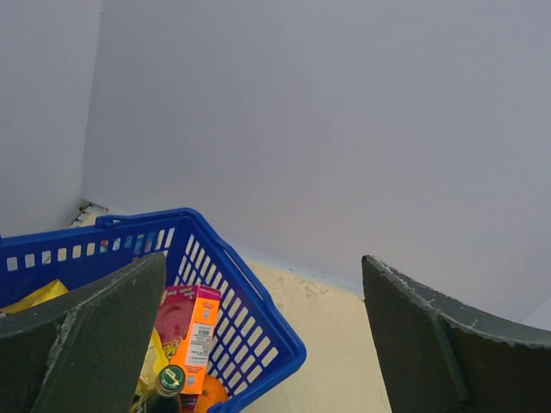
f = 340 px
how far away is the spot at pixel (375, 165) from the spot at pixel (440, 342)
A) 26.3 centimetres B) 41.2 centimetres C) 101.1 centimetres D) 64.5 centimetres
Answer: D
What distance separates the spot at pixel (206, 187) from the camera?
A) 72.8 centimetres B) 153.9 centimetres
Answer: A
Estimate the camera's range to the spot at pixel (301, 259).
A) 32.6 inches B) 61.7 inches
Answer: A
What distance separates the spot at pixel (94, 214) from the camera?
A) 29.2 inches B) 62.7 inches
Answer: A
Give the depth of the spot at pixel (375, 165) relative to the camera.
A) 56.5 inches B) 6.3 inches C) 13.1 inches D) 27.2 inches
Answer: D
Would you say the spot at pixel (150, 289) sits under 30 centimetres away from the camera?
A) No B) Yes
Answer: B
